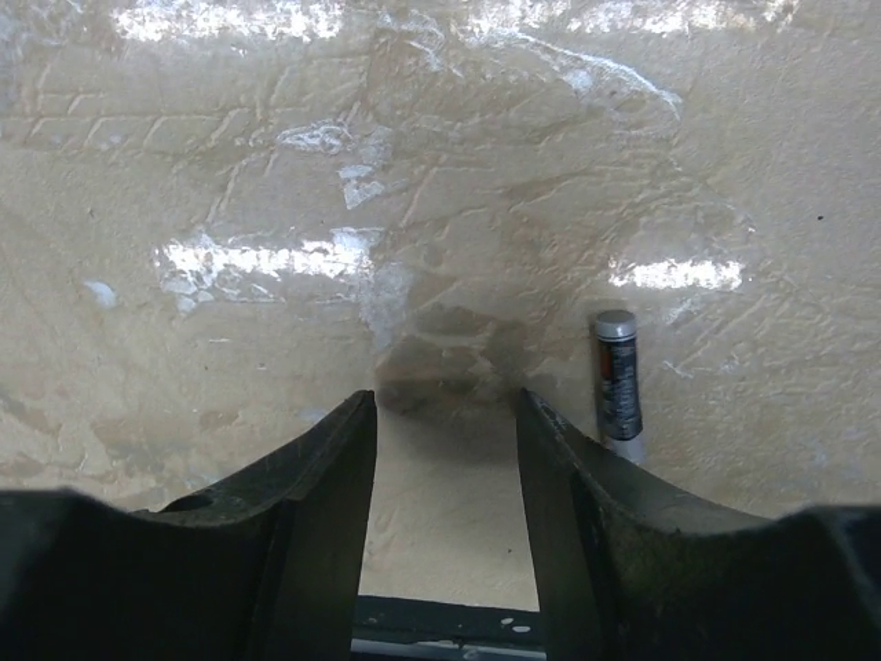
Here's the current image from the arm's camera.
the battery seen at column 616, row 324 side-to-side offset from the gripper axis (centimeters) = right: 4.3
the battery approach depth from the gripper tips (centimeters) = 0.8
